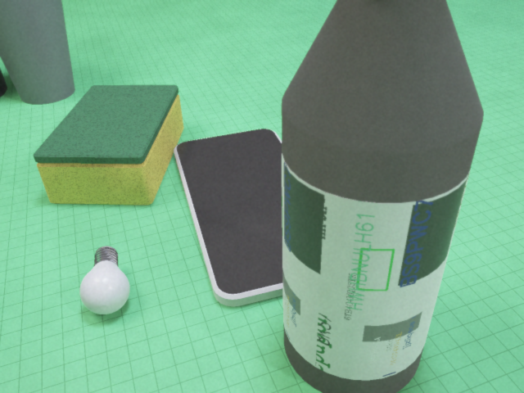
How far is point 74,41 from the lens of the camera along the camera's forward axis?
0.573 m

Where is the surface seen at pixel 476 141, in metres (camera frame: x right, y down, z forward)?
(0.061, -0.016, 0.140)

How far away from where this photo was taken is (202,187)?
306 millimetres

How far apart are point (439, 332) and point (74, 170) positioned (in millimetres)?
220

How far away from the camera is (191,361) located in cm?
21.3

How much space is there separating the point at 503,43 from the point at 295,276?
0.465 m

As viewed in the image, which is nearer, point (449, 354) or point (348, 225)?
point (348, 225)

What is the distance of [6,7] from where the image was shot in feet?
1.230

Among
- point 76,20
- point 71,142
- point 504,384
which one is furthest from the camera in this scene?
point 76,20

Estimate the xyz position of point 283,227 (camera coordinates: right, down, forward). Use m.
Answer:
(0.008, 0.011, 0.175)

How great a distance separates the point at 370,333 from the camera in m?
0.170

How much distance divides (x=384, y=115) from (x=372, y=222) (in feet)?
0.105

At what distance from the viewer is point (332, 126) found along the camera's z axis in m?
0.131

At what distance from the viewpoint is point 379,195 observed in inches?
5.31

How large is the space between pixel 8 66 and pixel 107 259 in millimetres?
261

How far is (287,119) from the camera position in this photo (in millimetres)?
144

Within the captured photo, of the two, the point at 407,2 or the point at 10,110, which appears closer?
the point at 407,2
